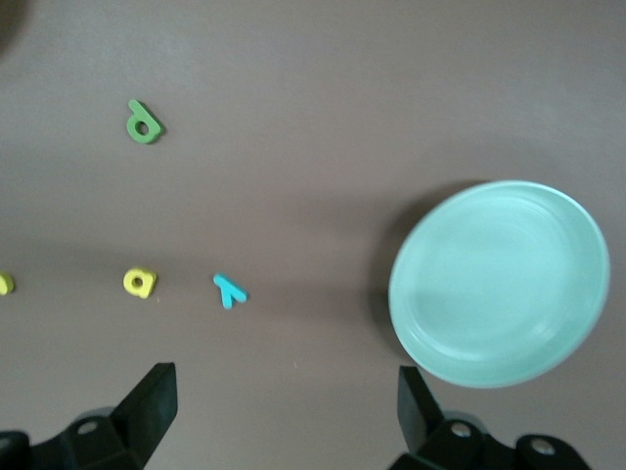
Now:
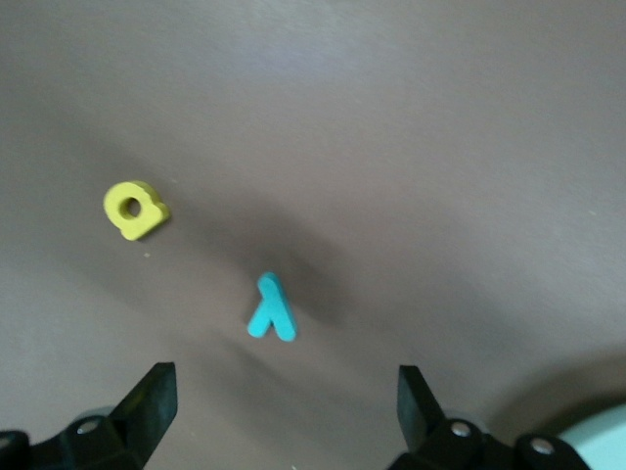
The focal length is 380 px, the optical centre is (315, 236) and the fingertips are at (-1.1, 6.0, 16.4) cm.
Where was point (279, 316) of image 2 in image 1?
[233, 291]
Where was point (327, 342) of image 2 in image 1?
[264, 290]
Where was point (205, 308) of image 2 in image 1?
[199, 309]
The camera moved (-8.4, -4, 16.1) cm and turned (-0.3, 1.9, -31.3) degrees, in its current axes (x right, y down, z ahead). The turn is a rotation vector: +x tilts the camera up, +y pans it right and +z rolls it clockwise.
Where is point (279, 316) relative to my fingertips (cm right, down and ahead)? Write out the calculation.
Same point in image 1: (233, 291)
Lens distortion: small
Without the rotation = (233, 291) rotated by (0.3, -1.9, 31.3) degrees = (204, 235)
Disparity in y = 235 - 316 = -81 px
Pixels from centre = 235 - 236 = -1 px
Depth = (focal length * move down - pixels from centre * move ahead) / disparity = (380 * (-4) - (-1) * 16.1) / (-81) = (-1520 - (-16.1)) / (-81) = -1503.9 / (-81) = 18.6 cm
Right of the camera = (x - centre x) * depth / focal length = (279 - 315) * 18.6 / 380 = -1.8 cm
Down from the camera = (y - centre y) * depth / focal length = (316 - 236) * 18.6 / 380 = 3.9 cm
From the fingertips = (right, down, depth) - fingertips = (-1.8, 3.9, 18.6) - (-1.1, 6.0, 16.4) = (-0.7, -2.1, 2.2) cm
Is that point where the fingertips would close? no
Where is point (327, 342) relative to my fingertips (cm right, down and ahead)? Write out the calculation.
Same point in image 1: (264, 290)
Lens distortion: small
Without the rotation = (264, 290) rotated by (0.3, -1.9, 31.3) degrees = (231, 250)
Disparity in x = 231 - 327 = -96 px
Pixels from centre = 231 - 315 = -84 px
Depth = (focal length * move right - pixels from centre * move ahead) / disparity = (380 * (-8.4) - (-84) * 16.1) / (-96) = (-3192 - (-1352.4)) / (-96) = -1839.6 / (-96) = 19.2 cm
Right of the camera = (x - centre x) * depth / focal length = (327 - 315) * 19.2 / 380 = 0.6 cm
Down from the camera = (y - centre y) * depth / focal length = (342 - 236) * 19.2 / 380 = 5.4 cm
From the fingertips = (right, down, depth) - fingertips = (0.6, 5.4, 19.2) - (-1.1, 6.0, 16.4) = (1.7, -0.6, 2.8) cm
Is that point where the fingertips would close? no
